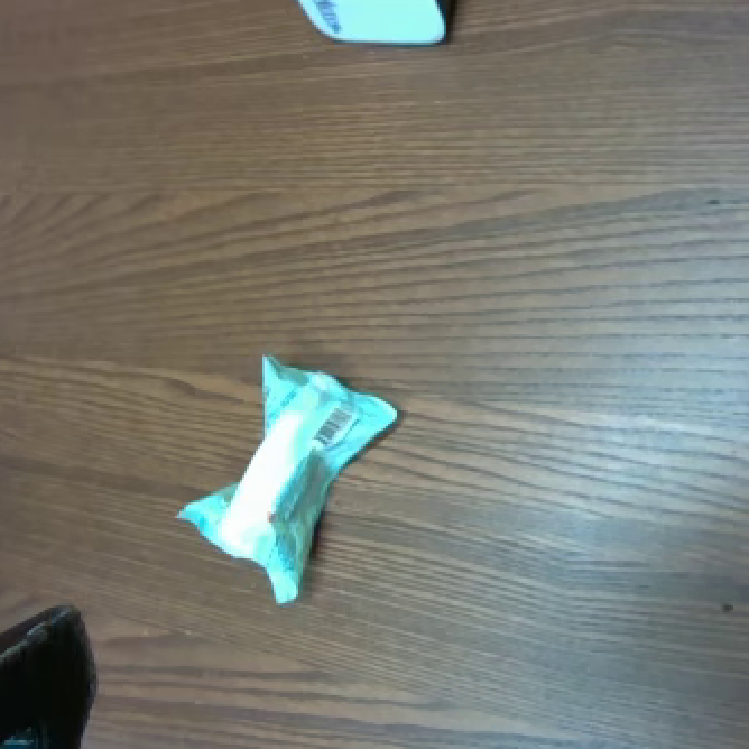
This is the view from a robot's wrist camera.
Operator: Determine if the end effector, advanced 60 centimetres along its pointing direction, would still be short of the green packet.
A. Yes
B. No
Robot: B
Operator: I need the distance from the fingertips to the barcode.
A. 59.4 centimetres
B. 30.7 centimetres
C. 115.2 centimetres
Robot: B
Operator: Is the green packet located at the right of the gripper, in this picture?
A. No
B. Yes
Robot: A
